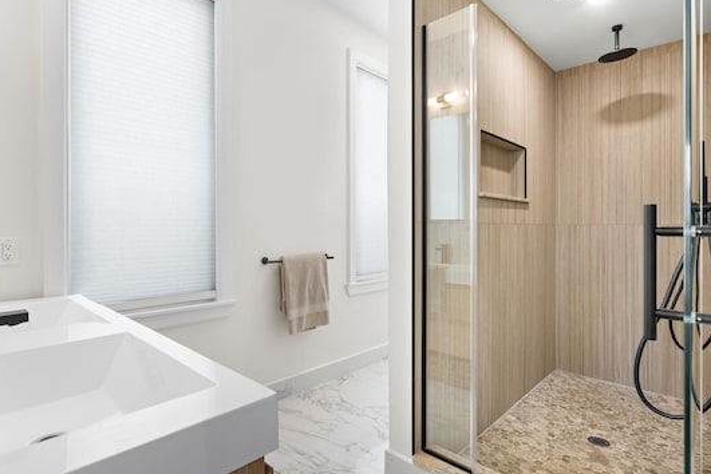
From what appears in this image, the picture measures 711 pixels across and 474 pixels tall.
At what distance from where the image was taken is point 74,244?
1.73 meters

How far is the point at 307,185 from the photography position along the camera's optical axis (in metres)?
2.72

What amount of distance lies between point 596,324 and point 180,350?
2.72 m

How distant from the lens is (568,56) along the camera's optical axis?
247 cm

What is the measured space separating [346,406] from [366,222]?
4.43ft

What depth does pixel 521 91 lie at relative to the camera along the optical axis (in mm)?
2448

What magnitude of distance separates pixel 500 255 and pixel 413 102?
1.01 m

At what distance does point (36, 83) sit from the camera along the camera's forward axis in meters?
1.60

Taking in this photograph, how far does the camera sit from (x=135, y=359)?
96 centimetres

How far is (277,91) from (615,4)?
176 cm

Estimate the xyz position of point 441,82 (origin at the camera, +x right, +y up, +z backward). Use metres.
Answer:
(0.35, 0.64, -1.75)

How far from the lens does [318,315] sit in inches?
106

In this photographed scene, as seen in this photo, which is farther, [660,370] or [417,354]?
[660,370]

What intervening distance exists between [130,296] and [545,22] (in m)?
2.42

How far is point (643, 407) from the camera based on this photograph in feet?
8.46

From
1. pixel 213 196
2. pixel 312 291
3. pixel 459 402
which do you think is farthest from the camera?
pixel 312 291

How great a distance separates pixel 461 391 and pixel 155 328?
4.66ft

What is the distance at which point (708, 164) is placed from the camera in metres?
2.15

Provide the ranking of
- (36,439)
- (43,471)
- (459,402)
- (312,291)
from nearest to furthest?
(43,471), (36,439), (459,402), (312,291)

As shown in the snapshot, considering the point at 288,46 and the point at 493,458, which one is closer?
the point at 493,458

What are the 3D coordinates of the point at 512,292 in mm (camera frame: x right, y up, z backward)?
(873, -312, -2424)

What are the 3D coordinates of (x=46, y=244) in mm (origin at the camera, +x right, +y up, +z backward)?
(-1242, -30, -1602)
